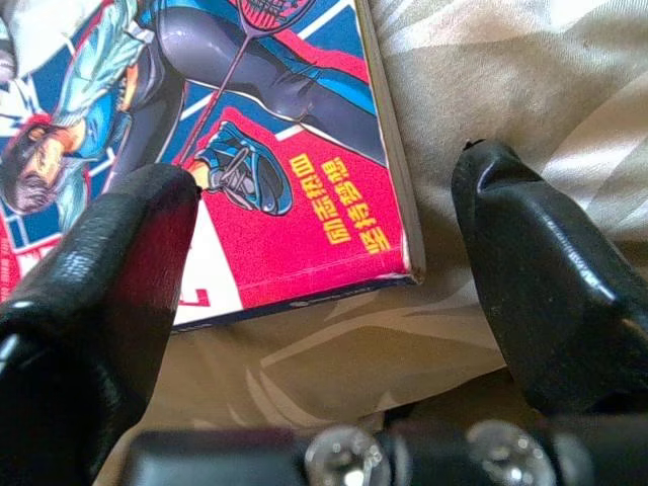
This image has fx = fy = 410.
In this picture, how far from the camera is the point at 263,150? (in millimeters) 116 mm
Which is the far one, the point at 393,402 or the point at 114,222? the point at 393,402
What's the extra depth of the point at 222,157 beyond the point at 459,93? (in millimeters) 24 mm
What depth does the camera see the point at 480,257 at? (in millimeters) 83 mm
